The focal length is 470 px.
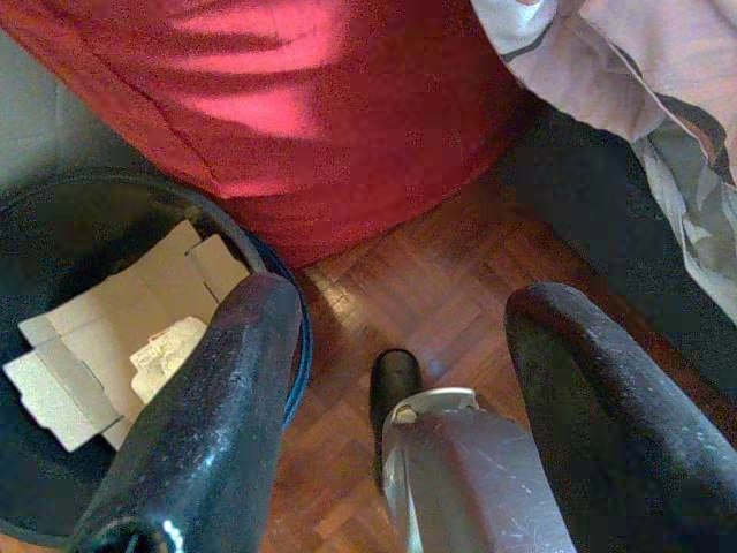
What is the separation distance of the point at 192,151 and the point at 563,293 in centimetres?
29.1

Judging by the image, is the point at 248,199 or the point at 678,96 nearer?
the point at 678,96

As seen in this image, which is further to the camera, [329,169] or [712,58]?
[329,169]

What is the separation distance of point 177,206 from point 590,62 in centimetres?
36.2

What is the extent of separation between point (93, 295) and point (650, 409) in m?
0.550

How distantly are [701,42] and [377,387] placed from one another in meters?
0.480

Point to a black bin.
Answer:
[237,235]

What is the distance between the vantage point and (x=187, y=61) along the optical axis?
0.228 m

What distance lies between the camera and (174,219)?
46.5cm

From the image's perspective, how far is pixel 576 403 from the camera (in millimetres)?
74

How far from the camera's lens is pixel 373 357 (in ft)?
2.129

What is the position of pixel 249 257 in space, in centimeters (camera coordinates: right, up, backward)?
(-9.7, 1.6, -38.2)

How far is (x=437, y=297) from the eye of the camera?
65.7 cm

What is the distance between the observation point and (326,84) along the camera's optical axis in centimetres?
30.9

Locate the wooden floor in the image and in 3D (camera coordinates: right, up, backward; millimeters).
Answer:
[449, 255], at (118, 32, -663)

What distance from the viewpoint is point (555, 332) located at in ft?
0.267

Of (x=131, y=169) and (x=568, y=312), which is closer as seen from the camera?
(x=568, y=312)

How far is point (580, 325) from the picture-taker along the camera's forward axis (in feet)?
0.255

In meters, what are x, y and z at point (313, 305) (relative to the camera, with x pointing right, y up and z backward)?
(-0.075, -0.040, -0.657)
